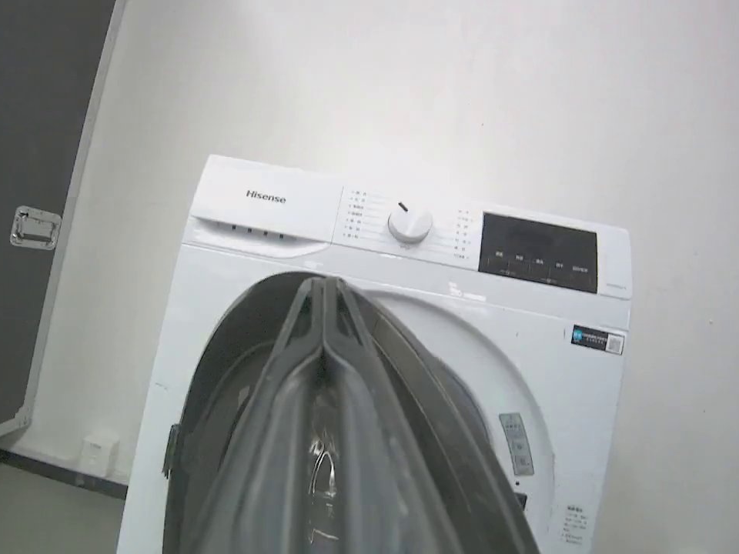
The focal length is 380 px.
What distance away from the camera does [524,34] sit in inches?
30.81

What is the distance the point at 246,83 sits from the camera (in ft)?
2.497

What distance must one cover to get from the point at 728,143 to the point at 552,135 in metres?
0.389

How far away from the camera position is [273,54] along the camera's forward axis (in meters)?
0.765

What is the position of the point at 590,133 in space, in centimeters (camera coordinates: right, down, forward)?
(43.5, -28.5, 77.0)

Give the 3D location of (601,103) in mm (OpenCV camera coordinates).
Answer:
(464, -348, 775)

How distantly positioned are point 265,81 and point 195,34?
0.199 m

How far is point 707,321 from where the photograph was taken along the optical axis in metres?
0.793

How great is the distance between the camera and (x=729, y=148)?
80.6 cm

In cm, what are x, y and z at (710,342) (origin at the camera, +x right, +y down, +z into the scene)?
(68.3, 13.0, 79.4)

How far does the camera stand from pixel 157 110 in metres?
0.755

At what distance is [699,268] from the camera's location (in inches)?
31.05

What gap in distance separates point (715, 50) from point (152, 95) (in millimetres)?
1215

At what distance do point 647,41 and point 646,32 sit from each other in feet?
0.070

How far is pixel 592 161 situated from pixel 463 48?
34.5 centimetres

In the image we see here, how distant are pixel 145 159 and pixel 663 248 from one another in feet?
3.532

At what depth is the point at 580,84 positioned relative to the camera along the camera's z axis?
77.6cm

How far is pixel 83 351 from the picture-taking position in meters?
0.768
